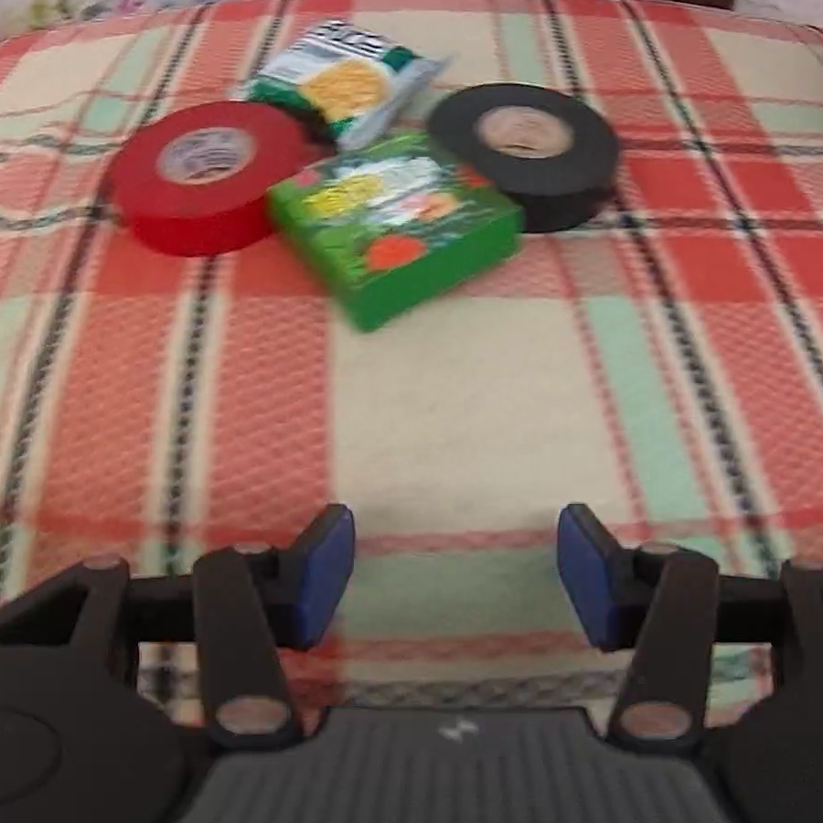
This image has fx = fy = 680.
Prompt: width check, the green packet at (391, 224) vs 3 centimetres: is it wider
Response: yep

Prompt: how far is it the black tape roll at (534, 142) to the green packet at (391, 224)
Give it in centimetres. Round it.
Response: 8 centimetres

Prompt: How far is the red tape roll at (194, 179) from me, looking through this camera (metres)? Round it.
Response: 0.22 metres

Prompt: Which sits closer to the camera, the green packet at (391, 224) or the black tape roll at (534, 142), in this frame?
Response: the green packet

